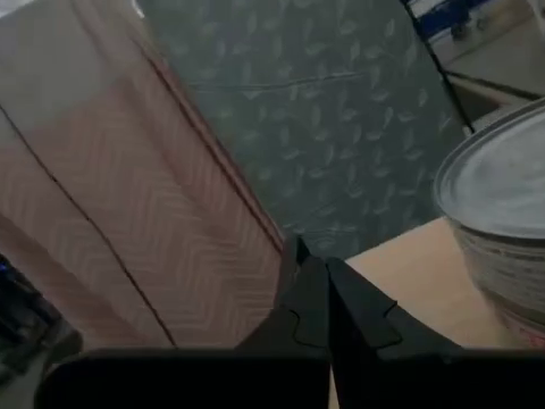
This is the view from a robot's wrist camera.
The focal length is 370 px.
Between point (242, 230) and point (371, 301), the more distant from the lens is point (242, 230).
Between point (351, 238) and point (52, 144), the more distant from the lens is point (351, 238).
From the lens, point (316, 101) is about 4.9 feet away.
The distance between the lens and point (249, 153) is 5.1 feet.
Seen from the camera, point (271, 60) lies at a depth of 4.7 feet.
